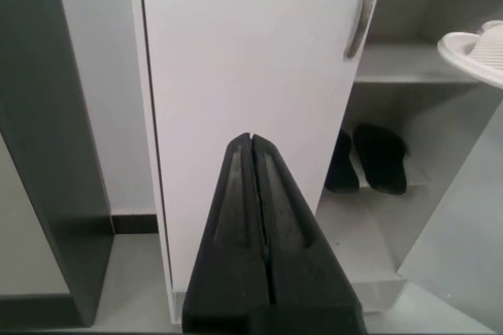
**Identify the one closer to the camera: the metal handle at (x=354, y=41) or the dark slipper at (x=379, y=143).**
the metal handle

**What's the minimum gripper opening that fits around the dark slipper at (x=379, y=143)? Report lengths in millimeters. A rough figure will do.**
86mm

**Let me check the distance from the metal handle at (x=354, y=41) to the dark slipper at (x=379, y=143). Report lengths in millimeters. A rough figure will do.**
358mm

